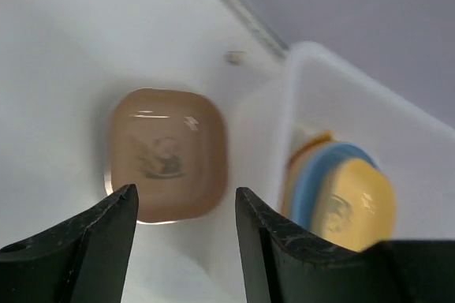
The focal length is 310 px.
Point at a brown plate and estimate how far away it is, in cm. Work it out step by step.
Location: (168, 147)
Edges: (168, 90), (168, 221)
Size in pixels = 221 − 90 = 131 px
Real size ≈ 14.8 cm
Depth = focal length × real size ÷ size in pixels = 310 × 14.8 ÷ 131 = 35.0 cm
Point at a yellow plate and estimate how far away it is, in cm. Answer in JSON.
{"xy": [354, 216], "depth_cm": 44.3}
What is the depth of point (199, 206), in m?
0.36
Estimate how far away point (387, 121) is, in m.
0.42
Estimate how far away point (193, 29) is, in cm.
39.4
